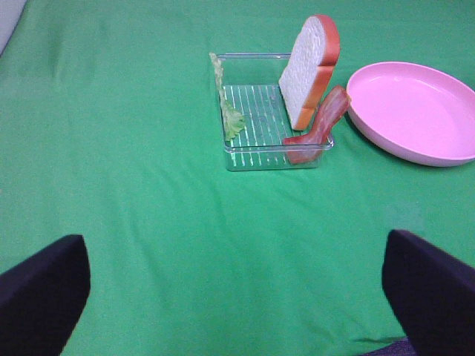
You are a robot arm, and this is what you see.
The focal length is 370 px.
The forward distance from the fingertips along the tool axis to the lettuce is 405 mm.
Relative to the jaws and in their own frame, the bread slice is 97 mm to the right, 11 mm up and 378 mm forward.
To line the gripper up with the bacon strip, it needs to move 125 mm to the right.
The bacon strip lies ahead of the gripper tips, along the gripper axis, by 334 mm.
